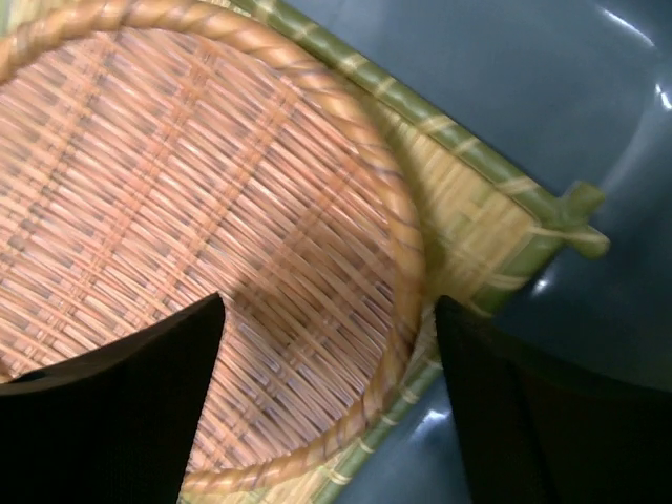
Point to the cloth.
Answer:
not found
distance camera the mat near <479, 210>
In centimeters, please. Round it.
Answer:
14 centimeters
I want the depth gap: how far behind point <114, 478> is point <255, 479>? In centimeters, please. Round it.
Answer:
9 centimeters
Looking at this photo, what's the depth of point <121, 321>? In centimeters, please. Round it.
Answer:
17 centimeters
